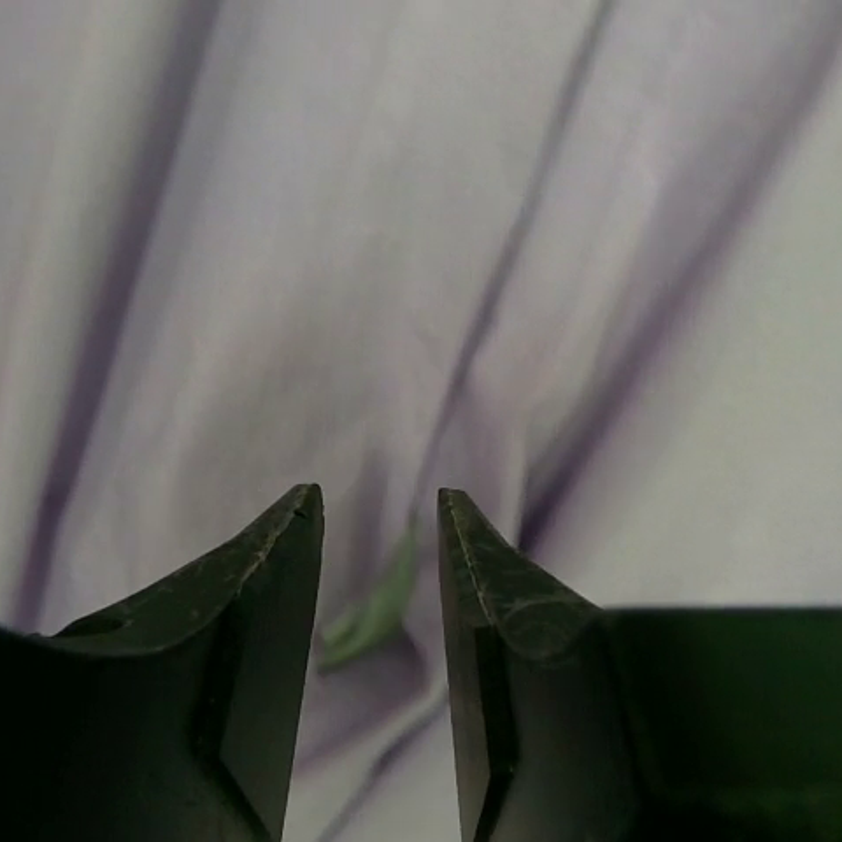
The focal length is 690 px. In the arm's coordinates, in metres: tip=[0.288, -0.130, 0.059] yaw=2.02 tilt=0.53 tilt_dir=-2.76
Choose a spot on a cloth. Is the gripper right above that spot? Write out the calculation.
Cloth: pixel (613, 267)
Where the gripper would land: (386, 438)
Offset right in the image ≈ 0.058 m
Offset up in the image ≈ 0.043 m
Image right, in the arm's axes = (cos(yaw), sin(yaw)) = (cos(2.02), sin(2.02)) = (-0.434, 0.901)
Image up, in the arm's axes = (-sin(yaw), cos(yaw)) = (-0.901, -0.434)
Move = offset right × image right + offset up × image up = 0.058 × (-0.434, 0.901) + 0.043 × (-0.901, -0.434) = (-0.064, 0.034) m
Target = tip + move = (0.288, -0.130) + (-0.064, 0.034) = (0.224, -0.096) m
Distance to move = √((-0.064)² + 0.034²) = 0.072 m
Lined up (within 0.02 m)? 0.072 ≥ 0.02, so no
